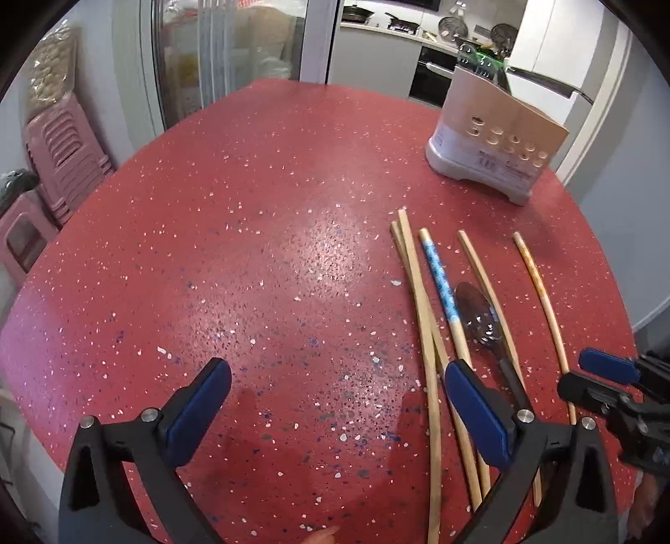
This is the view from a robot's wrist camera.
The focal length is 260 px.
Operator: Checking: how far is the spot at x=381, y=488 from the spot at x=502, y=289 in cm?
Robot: about 17.4 centimetres
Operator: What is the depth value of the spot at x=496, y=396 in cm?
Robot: about 7.6 centimetres
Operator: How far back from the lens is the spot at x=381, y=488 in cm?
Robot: about 10.1 centimetres
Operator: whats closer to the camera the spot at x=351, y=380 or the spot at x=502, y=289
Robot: the spot at x=351, y=380
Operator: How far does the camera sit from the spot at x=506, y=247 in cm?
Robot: about 21.7 centimetres
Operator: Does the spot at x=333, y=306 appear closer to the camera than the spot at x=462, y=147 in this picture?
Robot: yep
